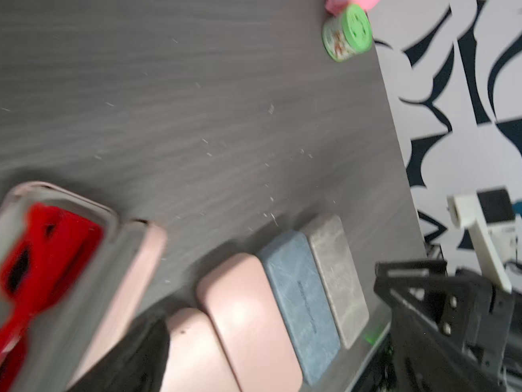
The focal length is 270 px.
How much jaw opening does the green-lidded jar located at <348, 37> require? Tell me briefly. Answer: The green-lidded jar located at <348, 37>: about 8.1 cm.
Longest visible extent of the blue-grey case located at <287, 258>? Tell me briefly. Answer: Around 16.6 cm, longest side.
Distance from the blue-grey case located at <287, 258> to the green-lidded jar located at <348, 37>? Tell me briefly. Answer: Around 32.8 cm, point to point.
